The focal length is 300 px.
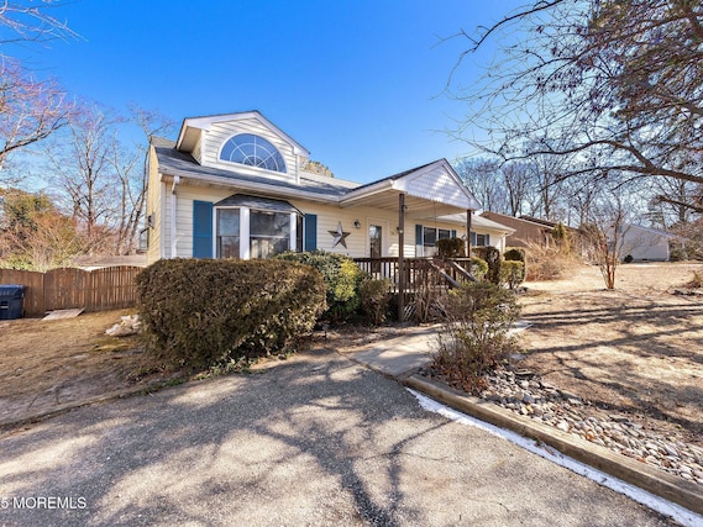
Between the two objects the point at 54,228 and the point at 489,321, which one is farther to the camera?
the point at 54,228

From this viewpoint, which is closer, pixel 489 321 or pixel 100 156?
pixel 489 321

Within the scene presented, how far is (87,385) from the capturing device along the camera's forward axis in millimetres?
3703

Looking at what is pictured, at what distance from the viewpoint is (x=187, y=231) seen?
23.1 feet

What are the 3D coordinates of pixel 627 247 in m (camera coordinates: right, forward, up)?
(10.20, 10.73, 0.59)

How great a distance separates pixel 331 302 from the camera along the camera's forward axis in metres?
5.97

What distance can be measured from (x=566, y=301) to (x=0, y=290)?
15785 millimetres

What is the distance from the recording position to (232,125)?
8390 mm

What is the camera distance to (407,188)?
7001 millimetres

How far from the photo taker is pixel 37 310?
922 cm

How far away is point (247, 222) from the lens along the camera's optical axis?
7.41 m

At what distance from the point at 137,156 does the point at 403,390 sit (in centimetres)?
2595

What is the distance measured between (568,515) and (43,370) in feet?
20.0

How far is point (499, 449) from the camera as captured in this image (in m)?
2.32

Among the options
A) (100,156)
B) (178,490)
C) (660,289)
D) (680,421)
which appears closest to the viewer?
(178,490)

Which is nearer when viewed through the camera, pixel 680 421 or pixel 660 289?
pixel 680 421

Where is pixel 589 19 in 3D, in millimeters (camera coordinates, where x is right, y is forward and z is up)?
(2616, 3188, 2677)

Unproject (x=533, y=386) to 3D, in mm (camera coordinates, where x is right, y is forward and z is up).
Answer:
(2021, 3246, -1373)

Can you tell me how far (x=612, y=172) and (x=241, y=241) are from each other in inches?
293

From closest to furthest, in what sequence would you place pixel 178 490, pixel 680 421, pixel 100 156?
pixel 178 490
pixel 680 421
pixel 100 156

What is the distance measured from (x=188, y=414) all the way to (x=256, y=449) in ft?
3.36

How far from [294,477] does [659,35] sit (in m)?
5.51

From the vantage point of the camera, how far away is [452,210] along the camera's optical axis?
9.86 meters
